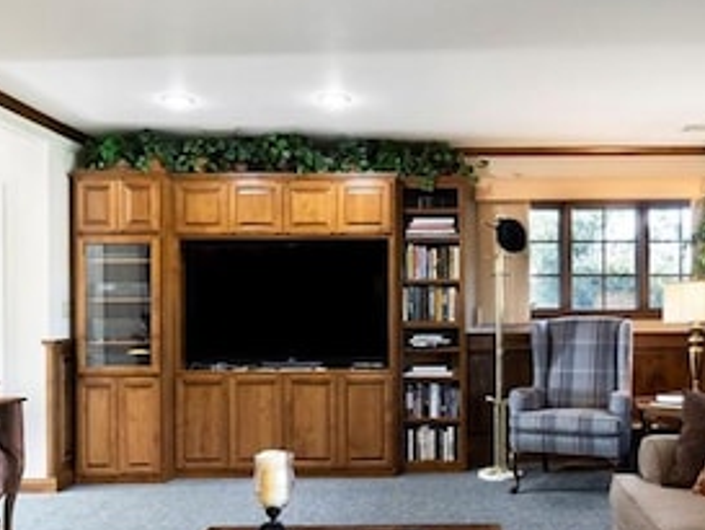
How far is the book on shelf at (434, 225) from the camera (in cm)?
512.1
